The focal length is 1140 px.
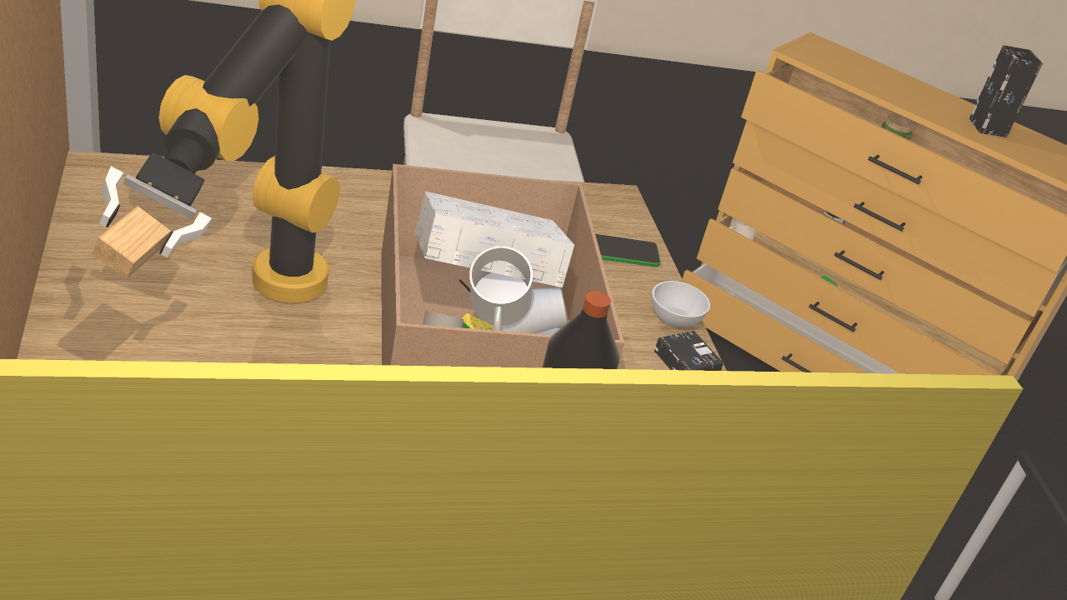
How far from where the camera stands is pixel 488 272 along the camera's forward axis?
5.345 feet

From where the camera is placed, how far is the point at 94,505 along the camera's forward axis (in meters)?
0.990

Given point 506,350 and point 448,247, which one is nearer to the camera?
point 506,350

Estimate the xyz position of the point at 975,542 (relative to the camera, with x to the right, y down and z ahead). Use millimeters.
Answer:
(935, 514, 2403)

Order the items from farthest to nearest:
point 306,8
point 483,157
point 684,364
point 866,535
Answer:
1. point 483,157
2. point 684,364
3. point 306,8
4. point 866,535

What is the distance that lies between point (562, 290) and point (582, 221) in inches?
5.75

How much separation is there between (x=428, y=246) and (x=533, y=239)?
0.487ft

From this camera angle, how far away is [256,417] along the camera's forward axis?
964 millimetres

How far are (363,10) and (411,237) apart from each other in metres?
2.780

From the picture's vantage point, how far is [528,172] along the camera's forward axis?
278.1cm

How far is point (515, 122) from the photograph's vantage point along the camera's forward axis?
3979 millimetres

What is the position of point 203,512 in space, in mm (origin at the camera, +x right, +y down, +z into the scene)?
(-296, 190, 1021)

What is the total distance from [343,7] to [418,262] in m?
0.498

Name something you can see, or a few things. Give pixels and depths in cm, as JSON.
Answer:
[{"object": "phone", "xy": [628, 250], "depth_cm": 198.3}]

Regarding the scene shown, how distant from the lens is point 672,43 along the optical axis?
15.142 feet

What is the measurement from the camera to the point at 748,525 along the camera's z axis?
1.183 meters

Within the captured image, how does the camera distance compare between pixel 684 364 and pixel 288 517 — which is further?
pixel 684 364

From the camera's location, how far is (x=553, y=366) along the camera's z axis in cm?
134.5
